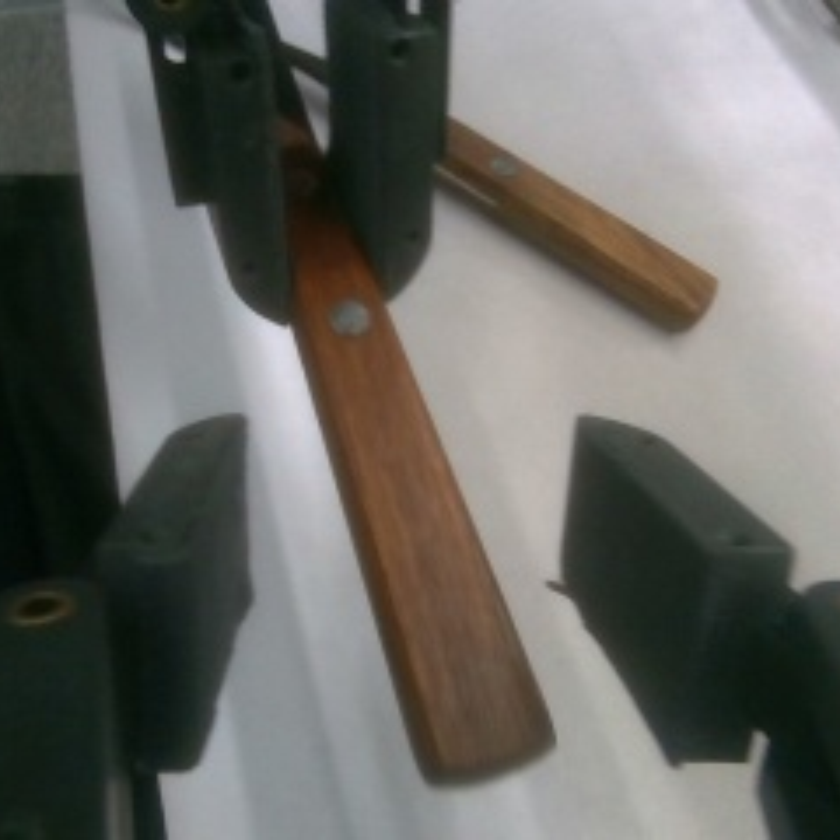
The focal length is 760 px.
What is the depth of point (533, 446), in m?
0.177
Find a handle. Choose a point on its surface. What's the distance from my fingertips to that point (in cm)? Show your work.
Where the fingertips would meet: at (398, 479), depth: about 11.2 cm
Handle: at (411, 540), depth: about 10.0 cm
Forward = object depth - fingertip depth = 10.0 - 11.2 = -1.2 cm
Right of the fingertips: about 0.1 cm
Down from the fingertips: about 0.7 cm
Distance = sqrt(forward^2 + right^2 + down^2) = sqrt((-1.2)^2 + 0.1^2 + 0.7^2) = 1.4 cm
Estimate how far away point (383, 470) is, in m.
0.104
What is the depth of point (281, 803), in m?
0.143
